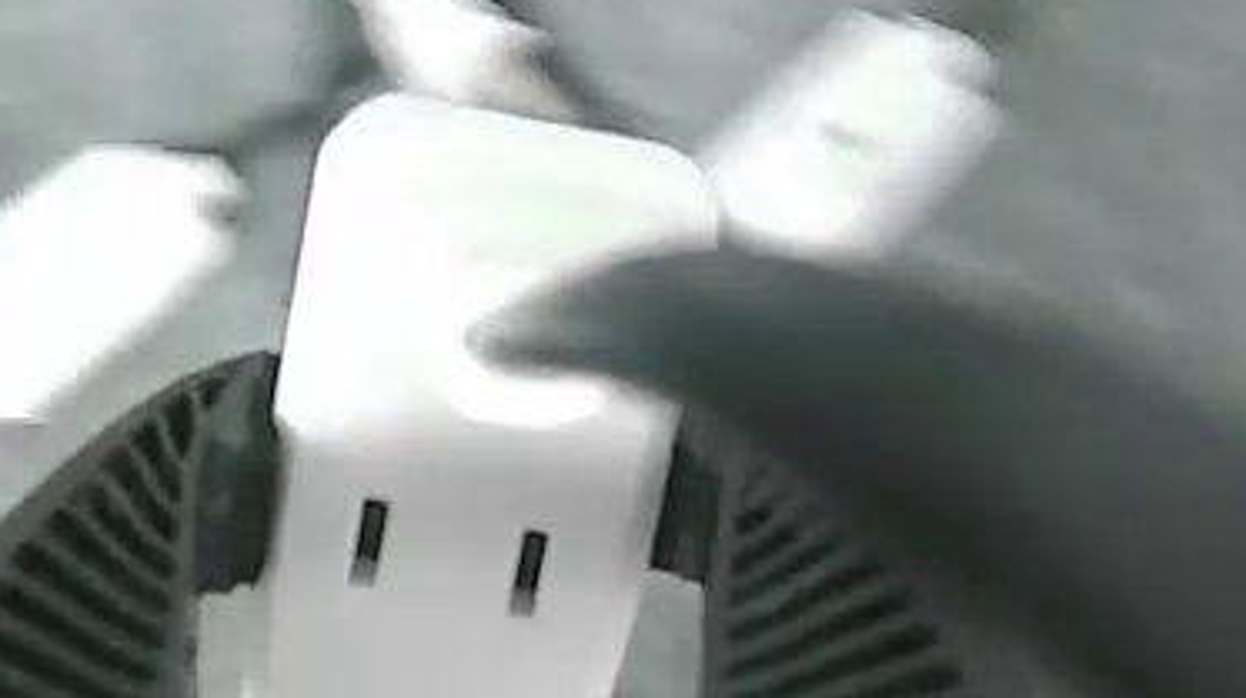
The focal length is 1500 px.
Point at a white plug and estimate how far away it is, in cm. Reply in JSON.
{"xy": [442, 606], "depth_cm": 12.2}
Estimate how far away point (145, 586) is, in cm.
9.7
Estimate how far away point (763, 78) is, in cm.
30.3
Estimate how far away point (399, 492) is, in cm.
11.9
